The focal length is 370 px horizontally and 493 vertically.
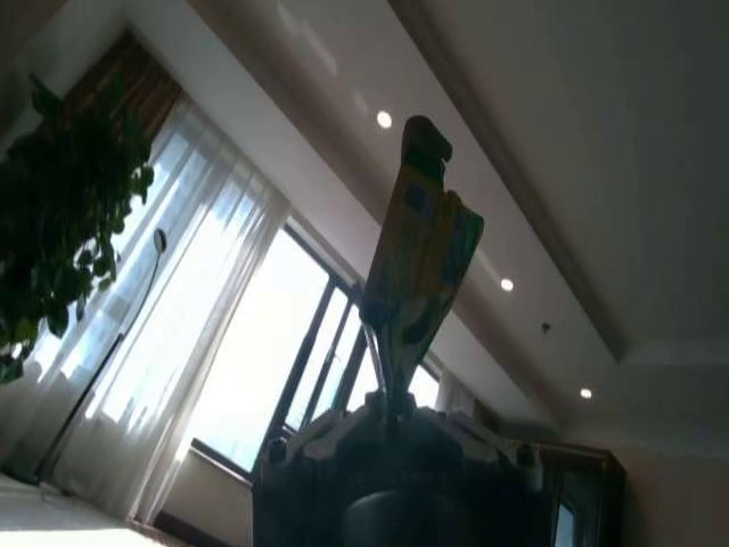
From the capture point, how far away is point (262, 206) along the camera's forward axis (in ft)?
10.558

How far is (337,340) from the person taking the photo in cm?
361.4

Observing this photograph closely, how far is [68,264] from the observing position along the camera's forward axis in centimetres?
192.1

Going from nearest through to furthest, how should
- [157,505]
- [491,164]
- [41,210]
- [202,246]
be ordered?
1. [41,210]
2. [491,164]
3. [157,505]
4. [202,246]

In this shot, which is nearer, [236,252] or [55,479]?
[55,479]

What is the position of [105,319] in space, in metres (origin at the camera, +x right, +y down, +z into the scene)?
(-1.856, 0.222, 2.578)

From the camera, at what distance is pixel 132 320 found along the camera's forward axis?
102.20 inches

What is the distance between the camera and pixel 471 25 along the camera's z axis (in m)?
1.957

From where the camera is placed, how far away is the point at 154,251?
2.759 meters

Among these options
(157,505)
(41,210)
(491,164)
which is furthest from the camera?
(157,505)

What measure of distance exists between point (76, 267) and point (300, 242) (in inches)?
71.42

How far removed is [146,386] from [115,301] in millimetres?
506

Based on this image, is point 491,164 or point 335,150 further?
point 335,150

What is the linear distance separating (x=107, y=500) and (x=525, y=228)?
10.182ft

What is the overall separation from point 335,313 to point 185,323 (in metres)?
1.367

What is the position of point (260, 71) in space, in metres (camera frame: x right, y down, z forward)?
(-0.730, -1.030, 2.458)

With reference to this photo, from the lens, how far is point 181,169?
2968mm

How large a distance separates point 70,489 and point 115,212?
4.673ft

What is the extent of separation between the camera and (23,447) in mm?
2251

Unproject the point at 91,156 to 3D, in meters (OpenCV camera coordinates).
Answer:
(-1.487, -0.484, 1.964)

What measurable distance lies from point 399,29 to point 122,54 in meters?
2.013

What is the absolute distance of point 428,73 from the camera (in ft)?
6.870

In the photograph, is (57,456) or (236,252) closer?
(57,456)
